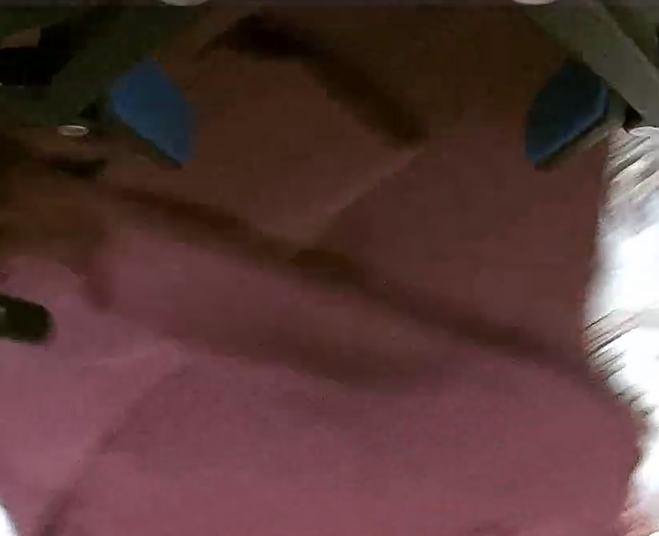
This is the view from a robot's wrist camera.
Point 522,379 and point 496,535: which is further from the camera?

point 496,535

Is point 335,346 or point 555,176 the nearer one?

point 555,176

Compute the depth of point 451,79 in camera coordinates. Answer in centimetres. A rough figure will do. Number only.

19

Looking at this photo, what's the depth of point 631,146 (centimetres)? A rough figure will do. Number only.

20

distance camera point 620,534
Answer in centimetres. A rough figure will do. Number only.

31

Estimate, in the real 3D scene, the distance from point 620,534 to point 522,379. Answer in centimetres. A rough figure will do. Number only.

15

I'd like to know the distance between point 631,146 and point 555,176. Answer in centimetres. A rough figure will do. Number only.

3

